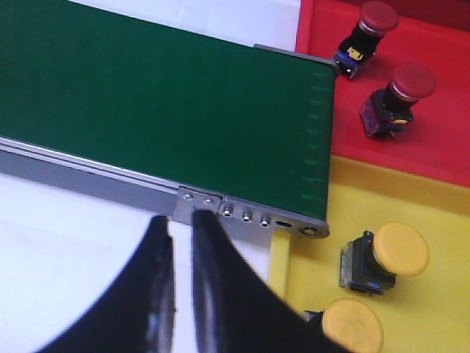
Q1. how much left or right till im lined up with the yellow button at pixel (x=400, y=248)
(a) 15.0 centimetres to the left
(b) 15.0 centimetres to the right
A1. b

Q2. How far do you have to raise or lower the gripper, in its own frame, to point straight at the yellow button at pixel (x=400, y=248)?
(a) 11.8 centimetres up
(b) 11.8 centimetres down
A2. b

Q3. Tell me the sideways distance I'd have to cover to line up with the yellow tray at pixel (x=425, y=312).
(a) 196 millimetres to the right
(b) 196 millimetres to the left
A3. a

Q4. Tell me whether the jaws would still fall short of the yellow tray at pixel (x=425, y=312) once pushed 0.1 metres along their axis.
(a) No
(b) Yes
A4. b

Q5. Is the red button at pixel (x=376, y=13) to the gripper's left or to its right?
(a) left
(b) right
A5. b

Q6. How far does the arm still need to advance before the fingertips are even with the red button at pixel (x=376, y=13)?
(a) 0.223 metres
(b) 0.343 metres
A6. b

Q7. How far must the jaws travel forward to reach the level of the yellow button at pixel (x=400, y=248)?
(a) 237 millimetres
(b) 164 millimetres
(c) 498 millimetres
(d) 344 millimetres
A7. b

